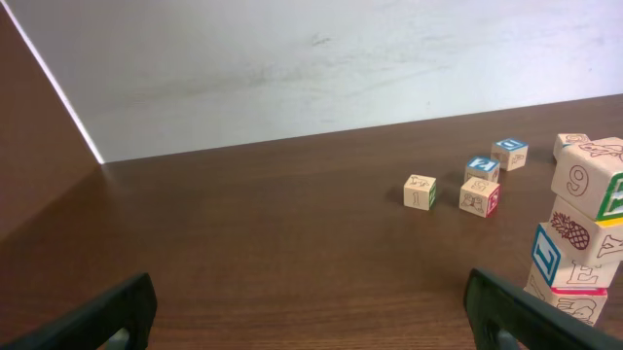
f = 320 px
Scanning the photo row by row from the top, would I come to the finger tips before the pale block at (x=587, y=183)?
No
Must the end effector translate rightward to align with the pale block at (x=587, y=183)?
Yes
